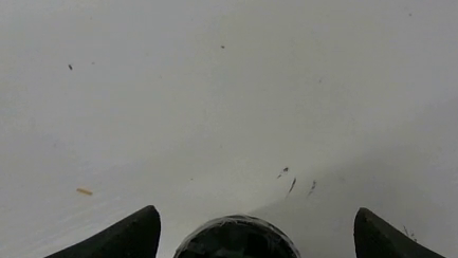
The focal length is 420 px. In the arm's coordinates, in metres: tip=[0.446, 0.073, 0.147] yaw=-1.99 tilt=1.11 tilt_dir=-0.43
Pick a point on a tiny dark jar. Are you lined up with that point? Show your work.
Tiny dark jar: at (227, 254)
Spot straight below the gripper: (255, 220)
Error right in the picture ≈ -0.010 m
Error up in the picture ≈ -0.013 m
Picture right, in the arm's axes = (cos(yaw), sin(yaw)) = (cos(-1.99), sin(-1.99)) = (-0.407, -0.913)
Picture up, in the arm's axes = (-sin(yaw), cos(yaw)) = (0.913, -0.407)
Move = error right × picture right + error up × picture up = -0.010 × (-0.407, -0.913) + (-0.013) × (0.913, -0.407) = (-0.008, 0.014) m
Target = tip + move = (0.446, 0.073) + (-0.008, 0.014) = (0.438, 0.087) m
Length of the move = √((-0.008)² + 0.014²) = 0.016 m
Lined up (within 0.02 m)? 0.016 < 0.02, so yes
